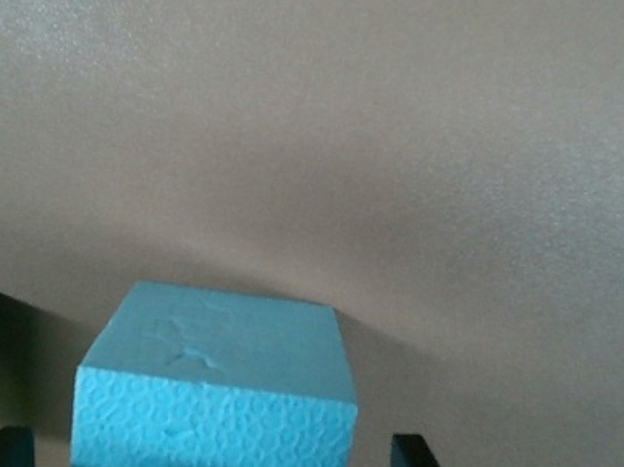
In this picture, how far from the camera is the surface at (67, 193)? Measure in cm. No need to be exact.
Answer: Around 18 cm
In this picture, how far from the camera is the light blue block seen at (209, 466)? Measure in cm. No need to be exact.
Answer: Around 13 cm
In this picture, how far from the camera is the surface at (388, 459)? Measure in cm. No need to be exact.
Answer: Around 20 cm
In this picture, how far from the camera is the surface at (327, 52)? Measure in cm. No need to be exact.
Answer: Around 17 cm
